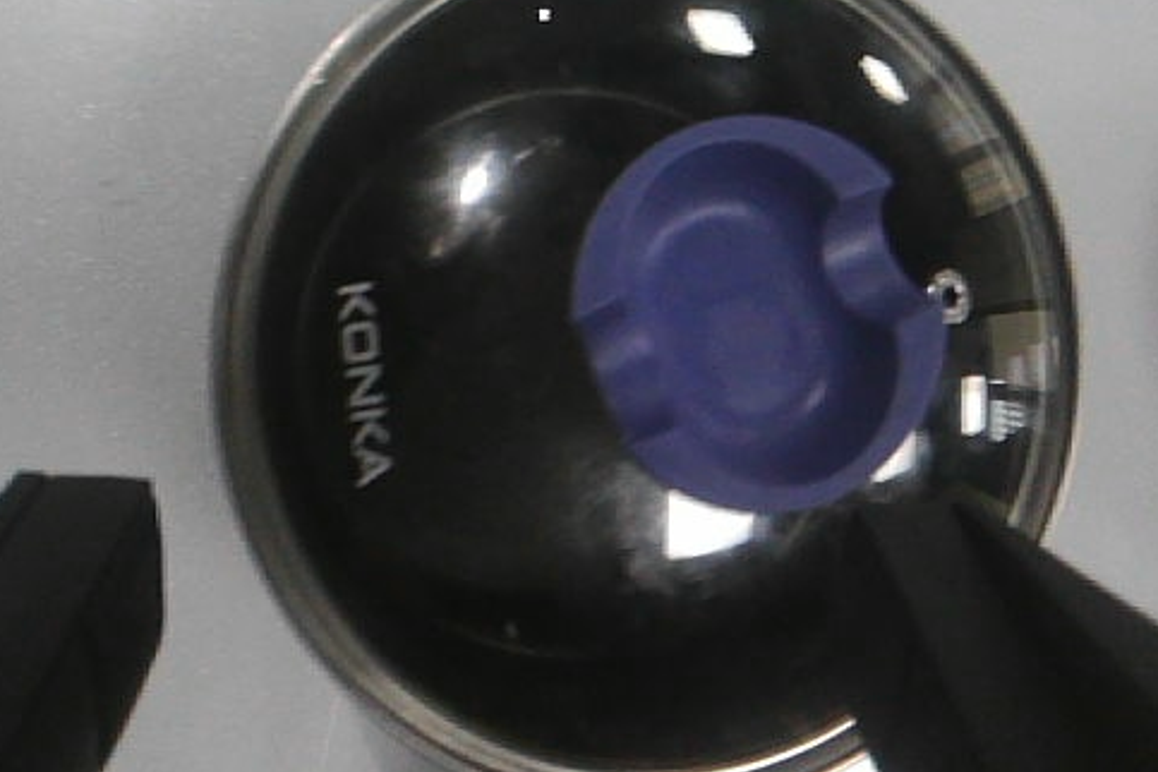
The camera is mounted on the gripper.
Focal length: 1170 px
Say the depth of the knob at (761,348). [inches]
That's 7.4 inches.

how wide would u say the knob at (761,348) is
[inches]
I'd estimate 2.0 inches.

